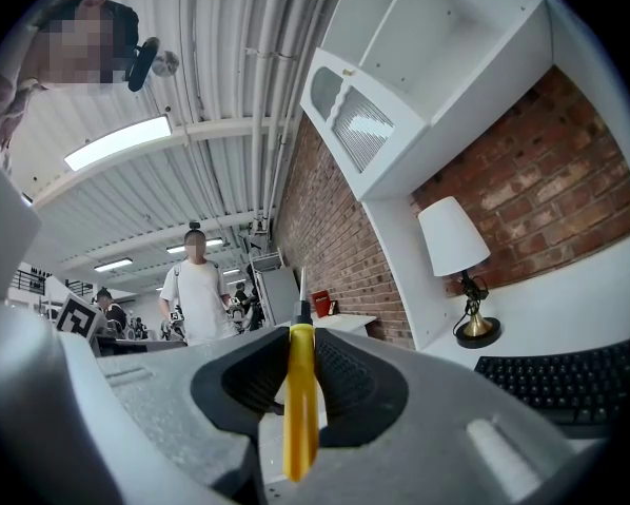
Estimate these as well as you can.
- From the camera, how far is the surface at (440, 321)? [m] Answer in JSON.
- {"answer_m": 0.45}
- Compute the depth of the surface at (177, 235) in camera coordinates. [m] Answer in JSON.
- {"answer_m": 2.48}
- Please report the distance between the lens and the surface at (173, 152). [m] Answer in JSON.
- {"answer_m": 1.26}
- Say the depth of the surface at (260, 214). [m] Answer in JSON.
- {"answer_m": 2.86}
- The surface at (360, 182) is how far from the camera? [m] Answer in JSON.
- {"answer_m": 0.47}
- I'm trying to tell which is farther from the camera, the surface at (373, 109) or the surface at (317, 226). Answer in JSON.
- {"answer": "surface at (317, 226)"}
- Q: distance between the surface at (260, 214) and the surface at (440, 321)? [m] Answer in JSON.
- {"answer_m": 2.98}
